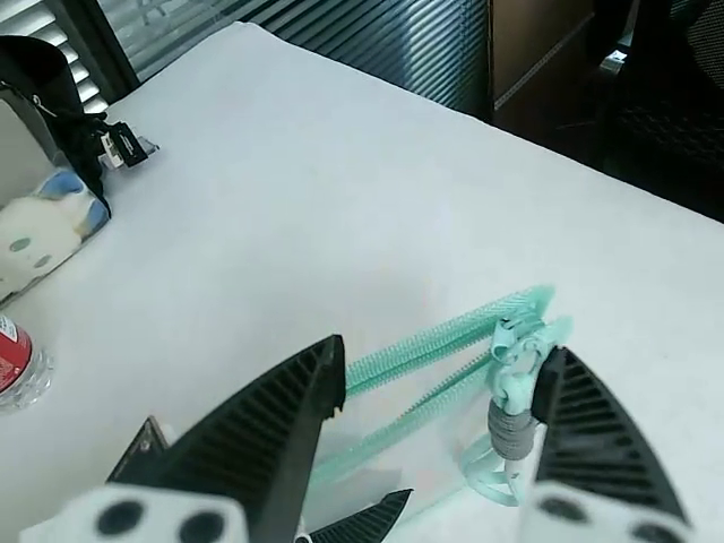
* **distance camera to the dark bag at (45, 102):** 41cm.
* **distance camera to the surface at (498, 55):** 104cm.
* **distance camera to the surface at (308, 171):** 51cm.
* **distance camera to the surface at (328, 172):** 50cm.
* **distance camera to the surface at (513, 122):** 120cm.
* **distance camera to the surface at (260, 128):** 55cm.
